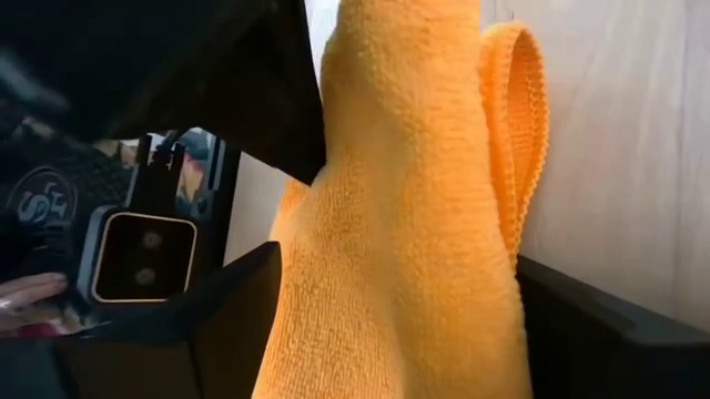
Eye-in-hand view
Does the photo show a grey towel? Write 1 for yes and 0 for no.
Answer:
0
